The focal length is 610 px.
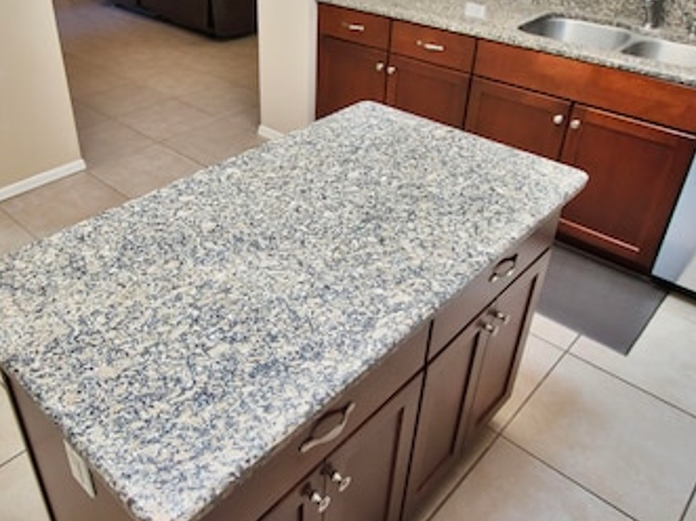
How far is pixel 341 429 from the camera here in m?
1.04

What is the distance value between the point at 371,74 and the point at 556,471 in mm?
1890

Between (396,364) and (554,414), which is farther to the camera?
(554,414)

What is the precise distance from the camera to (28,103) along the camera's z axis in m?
2.73

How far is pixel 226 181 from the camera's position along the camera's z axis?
1.36 metres

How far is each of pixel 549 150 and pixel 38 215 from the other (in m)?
2.30

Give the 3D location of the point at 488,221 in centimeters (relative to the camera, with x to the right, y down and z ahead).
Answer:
(28, -8, 128)

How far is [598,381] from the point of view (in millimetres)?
2168

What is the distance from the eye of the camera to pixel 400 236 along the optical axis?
1214 mm

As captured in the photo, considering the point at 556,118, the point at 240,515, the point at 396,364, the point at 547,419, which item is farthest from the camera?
the point at 556,118

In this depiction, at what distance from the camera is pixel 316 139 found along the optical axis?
1.56 metres

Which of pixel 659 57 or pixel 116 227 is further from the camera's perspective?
pixel 659 57

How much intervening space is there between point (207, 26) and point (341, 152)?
410 cm

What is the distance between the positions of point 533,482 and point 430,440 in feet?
1.66

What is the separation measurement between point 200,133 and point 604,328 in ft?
7.80

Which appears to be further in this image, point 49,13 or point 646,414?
point 49,13

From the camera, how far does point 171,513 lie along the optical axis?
0.71m

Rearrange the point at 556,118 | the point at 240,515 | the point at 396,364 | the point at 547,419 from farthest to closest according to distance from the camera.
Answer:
the point at 556,118, the point at 547,419, the point at 396,364, the point at 240,515

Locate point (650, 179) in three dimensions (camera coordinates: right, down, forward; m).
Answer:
(1.09, -0.31, 2.35)

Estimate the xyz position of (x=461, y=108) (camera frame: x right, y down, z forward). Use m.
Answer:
(0.49, -0.68, 2.71)

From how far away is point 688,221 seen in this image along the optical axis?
92.0 inches

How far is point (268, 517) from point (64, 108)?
2593 millimetres

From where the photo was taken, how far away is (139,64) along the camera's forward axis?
4.54 metres
